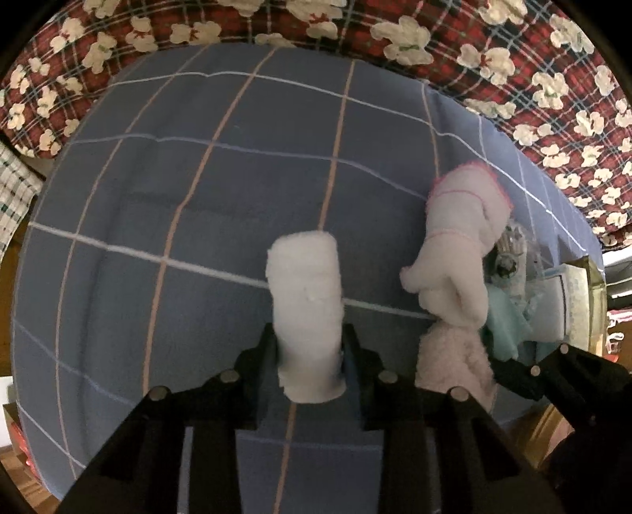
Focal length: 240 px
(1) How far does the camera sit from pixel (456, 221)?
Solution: Roughly 11.7 cm
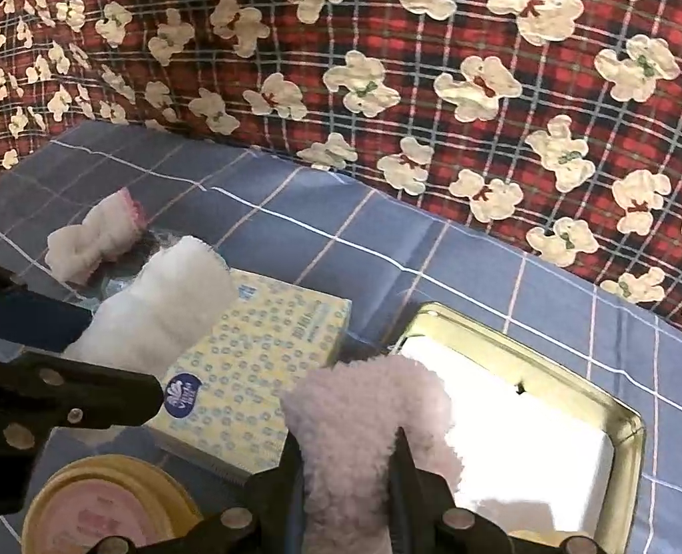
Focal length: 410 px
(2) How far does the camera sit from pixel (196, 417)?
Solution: Roughly 20.2 cm
